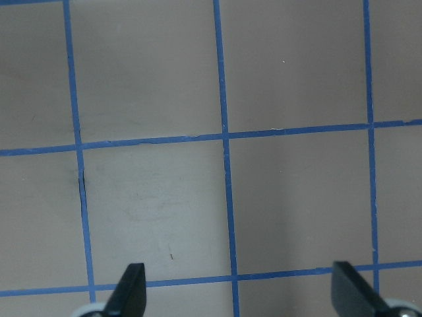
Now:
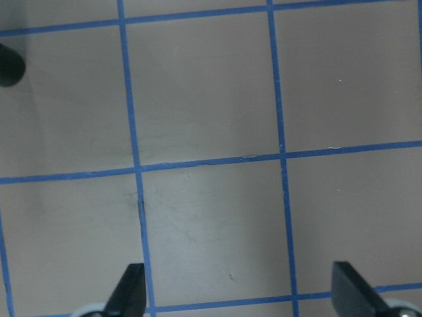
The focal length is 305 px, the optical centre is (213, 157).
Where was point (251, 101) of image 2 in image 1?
[194, 80]
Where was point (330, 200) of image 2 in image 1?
[271, 181]
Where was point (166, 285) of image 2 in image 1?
[106, 264]
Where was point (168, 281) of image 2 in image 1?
[108, 260]
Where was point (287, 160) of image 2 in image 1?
[230, 140]
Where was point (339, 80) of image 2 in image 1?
[282, 62]
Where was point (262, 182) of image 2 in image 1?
[203, 162]
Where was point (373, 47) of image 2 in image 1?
[316, 29]
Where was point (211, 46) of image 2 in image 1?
[154, 24]
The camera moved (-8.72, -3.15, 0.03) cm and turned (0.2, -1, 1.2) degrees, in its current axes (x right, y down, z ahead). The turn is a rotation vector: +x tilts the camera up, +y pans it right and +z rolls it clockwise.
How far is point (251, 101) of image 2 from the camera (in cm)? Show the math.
In image 1: (194, 80)
Lens distortion: small
Corrected for the turn = (194, 80) rotated by (-0.2, 1, -1.2) degrees = (198, 82)
Disparity in x = 198 − 251 = -53 px
Pixels from centre = 198 − 213 = -15 px
Depth = (focal length × move right − pixels from centre × move ahead) ÷ disparity = (305 × (-8.72) − (-15) × 0.03) ÷ (-53) = (-2659.6 − (-0.45)) ÷ (-53) = -2659.15 ÷ (-53) = 50.2 cm
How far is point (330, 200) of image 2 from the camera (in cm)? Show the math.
In image 1: (271, 181)
Lens distortion: small
Corrected for the turn = (271, 181) rotated by (-0.2, 1, -1.2) degrees = (277, 181)
Disparity in x = 277 − 330 = -53 px
Pixels from centre = 277 − 213 = 64 px
Depth = (focal length × move right − pixels from centre × move ahead) ÷ disparity = (305 × (-8.72) − 64 × 0.03) ÷ (-53) = (-2659.6 − 1.92) ÷ (-53) = -2661.52 ÷ (-53) = 50.2 cm
